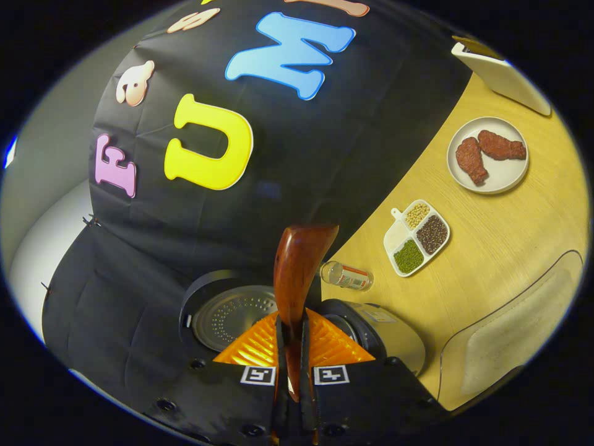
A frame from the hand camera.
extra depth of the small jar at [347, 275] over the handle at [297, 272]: 35 cm
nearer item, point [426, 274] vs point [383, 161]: Point [426, 274]
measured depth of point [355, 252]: 63 cm
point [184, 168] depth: 60 cm
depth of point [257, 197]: 66 cm
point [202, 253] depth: 81 cm
